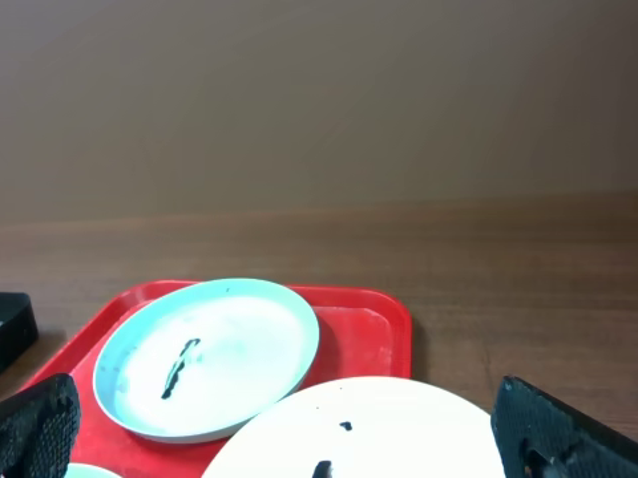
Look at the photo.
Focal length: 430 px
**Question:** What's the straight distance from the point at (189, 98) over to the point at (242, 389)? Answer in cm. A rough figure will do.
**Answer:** 41 cm.

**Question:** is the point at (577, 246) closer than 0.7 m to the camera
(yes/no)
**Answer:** Yes.

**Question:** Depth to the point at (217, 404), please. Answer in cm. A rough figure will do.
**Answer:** 32 cm.

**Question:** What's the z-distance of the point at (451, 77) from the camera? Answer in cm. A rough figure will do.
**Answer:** 54 cm.

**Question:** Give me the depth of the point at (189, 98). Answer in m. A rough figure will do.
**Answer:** 0.57 m.

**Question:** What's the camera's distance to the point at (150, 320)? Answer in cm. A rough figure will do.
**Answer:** 40 cm.

